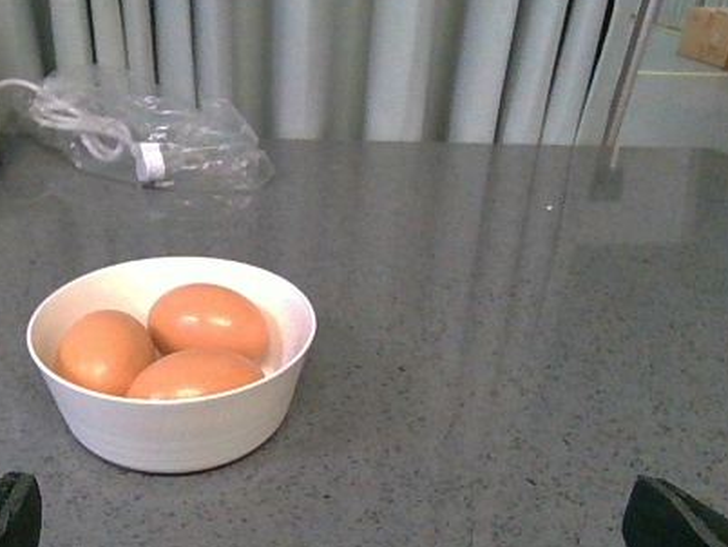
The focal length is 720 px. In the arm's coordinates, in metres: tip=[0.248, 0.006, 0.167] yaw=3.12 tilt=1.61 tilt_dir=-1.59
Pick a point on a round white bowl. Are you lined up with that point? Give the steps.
Round white bowl: at (182, 435)
Where the gripper would land if lowered straight down: below the image
Gap right in the image ≈ -0.040 m
Gap up in the image ≈ 0.138 m
Image right, in the arm's axes = (cos(yaw), sin(yaw)) = (cos(3.12), sin(3.12)) = (-1.000, 0.022)
Image up, in the arm's axes = (-sin(yaw), cos(yaw)) = (-0.022, -1.000)
Move = gap right × image right + gap up × image up = -0.040 × (-1.000, 0.022) + 0.138 × (-0.022, -1.000) = (0.037, -0.139) m
Goal = tip + move = (0.248, 0.006) + (0.037, -0.139) = (0.285, -0.133) m
Distance to move = √(0.037² + (-0.139)²) = 0.144 m
Lined up (within 0.02 m)? 0.144 ≥ 0.02, so no
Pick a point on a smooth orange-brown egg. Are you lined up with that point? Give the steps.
Smooth orange-brown egg: at (194, 316)
Where the gripper would land if lowered straight down: below the image
Gap right in the image ≈ -0.041 m
Gap up in the image ≈ 0.210 m
Image right, in the arm's axes = (cos(yaw), sin(yaw)) = (cos(3.12), sin(3.12)) = (-1.000, 0.022)
Image up, in the arm's axes = (-sin(yaw), cos(yaw)) = (-0.022, -1.000)
Move = gap right × image right + gap up × image up = -0.041 × (-1.000, 0.022) + 0.210 × (-0.022, -1.000) = (0.036, -0.211) m
Goal = tip + move = (0.248, 0.006) + (0.036, -0.211) = (0.284, -0.205) m
Distance to move = √(0.036² + (-0.211)²) = 0.214 m
Lined up (within 0.02 m)? 0.214 ≥ 0.02, so no
